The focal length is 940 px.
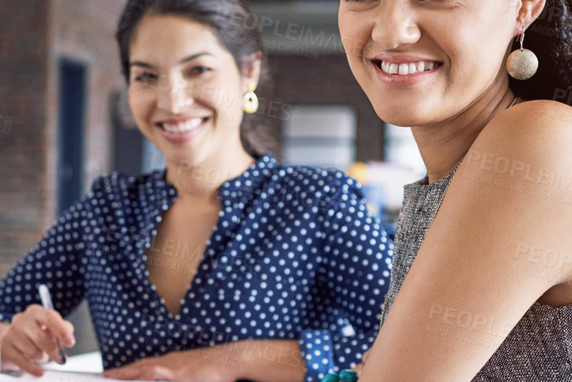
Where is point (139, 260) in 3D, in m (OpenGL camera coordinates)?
(-0.32, -0.15, -2.02)

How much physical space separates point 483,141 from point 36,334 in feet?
2.71

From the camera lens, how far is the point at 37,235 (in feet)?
31.6

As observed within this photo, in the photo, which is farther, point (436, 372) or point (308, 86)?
point (308, 86)

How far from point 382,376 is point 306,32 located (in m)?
12.8

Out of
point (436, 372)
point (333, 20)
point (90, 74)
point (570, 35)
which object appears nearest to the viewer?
point (436, 372)

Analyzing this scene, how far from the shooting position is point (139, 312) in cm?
200

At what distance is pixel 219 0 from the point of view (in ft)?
7.17

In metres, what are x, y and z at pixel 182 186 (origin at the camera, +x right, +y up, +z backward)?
(-0.24, 0.01, -2.17)

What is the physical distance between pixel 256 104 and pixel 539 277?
54.1 inches

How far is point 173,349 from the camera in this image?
197 cm

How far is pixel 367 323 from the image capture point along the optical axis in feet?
6.39

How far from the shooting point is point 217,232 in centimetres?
200

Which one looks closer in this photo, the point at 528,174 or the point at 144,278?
the point at 528,174

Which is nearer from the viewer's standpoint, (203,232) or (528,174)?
(528,174)

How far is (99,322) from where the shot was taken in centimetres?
207

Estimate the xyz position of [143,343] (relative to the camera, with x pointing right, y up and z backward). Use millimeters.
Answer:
(-305, -325, -1981)

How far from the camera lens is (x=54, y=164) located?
9.87 metres

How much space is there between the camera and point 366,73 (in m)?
1.35

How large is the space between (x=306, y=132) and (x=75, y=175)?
17.0 ft

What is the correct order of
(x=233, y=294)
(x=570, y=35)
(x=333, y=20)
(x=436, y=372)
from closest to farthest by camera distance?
(x=436, y=372)
(x=570, y=35)
(x=233, y=294)
(x=333, y=20)

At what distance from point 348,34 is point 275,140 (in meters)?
1.10

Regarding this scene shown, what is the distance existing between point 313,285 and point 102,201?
1.69 feet
